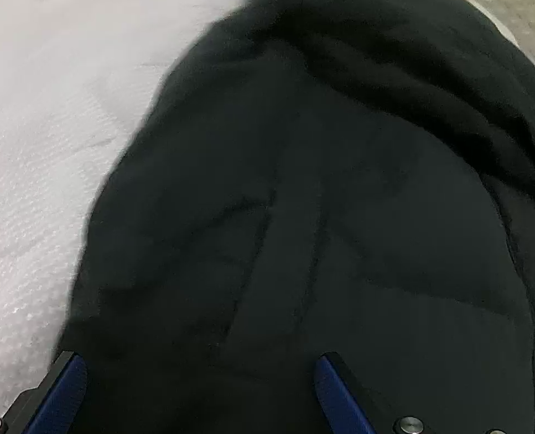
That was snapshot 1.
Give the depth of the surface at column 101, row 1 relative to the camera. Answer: Around 30.9 centimeters.
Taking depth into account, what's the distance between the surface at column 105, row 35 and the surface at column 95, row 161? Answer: About 16.6 centimeters, straight-line.
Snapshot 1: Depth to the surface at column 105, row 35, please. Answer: That's 27.5 centimeters.
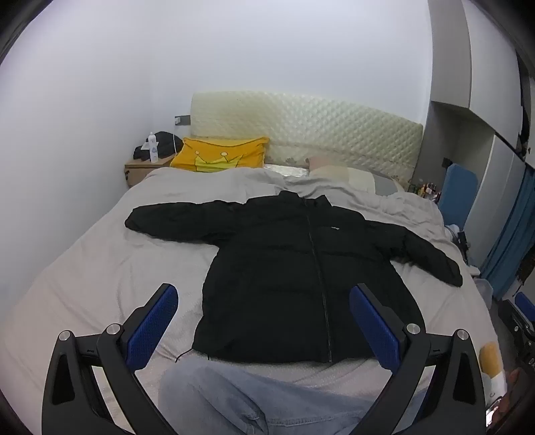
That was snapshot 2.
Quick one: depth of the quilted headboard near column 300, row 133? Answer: About 133.7 centimeters from the camera.
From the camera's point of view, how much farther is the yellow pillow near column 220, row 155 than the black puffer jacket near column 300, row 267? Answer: 74.8 centimeters, approximately.
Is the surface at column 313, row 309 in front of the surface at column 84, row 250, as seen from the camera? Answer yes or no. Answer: yes
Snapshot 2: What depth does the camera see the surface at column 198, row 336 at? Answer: It's roughly 38.1 centimeters from the lens.
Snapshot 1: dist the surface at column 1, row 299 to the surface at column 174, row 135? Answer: My estimate is 13.5 centimeters.
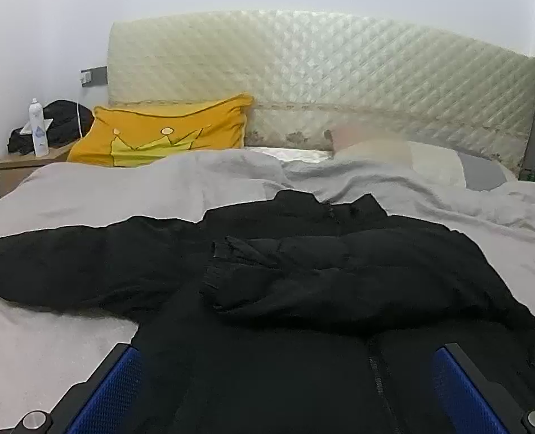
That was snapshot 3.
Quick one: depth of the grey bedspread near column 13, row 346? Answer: Estimated at 38.6 centimeters.
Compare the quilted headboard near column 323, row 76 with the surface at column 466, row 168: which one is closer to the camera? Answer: The surface at column 466, row 168.
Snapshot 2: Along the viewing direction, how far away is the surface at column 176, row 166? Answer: Roughly 124.8 centimeters.
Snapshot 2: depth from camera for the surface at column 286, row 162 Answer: About 144.9 centimeters.
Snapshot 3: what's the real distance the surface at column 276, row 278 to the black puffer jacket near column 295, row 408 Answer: I'd say 15.8 centimeters.
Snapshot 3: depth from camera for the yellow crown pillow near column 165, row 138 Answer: The depth is 113.0 centimeters.
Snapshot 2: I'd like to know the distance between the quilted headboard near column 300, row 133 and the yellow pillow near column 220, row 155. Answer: 57.6 centimeters
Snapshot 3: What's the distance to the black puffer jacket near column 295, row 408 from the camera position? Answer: 29.7 centimeters, roughly.
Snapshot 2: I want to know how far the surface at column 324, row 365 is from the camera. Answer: It's about 34.9 centimeters away.
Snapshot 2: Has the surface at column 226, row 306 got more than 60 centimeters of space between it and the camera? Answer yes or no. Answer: no
